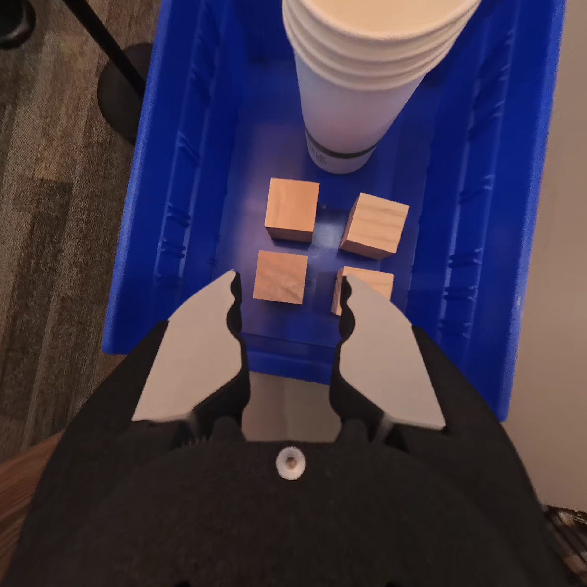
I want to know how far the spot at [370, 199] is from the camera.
19.0 centimeters.
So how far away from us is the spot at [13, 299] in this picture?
103.2 centimeters.
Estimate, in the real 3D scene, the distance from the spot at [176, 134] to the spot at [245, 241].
9.6 centimeters.
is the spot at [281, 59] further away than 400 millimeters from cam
No.
